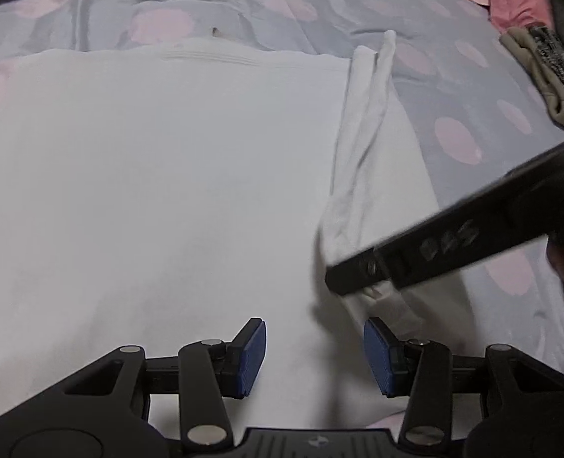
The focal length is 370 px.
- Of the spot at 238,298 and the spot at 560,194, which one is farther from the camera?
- the spot at 238,298
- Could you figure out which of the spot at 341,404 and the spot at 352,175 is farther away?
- the spot at 352,175
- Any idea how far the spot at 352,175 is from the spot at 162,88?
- 17.6 centimeters
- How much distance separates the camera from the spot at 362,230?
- 26.8 centimeters
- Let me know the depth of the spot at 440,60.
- 47.4 centimeters
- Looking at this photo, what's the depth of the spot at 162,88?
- 28.7 centimeters
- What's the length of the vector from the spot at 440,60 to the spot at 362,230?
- 37.0 centimeters
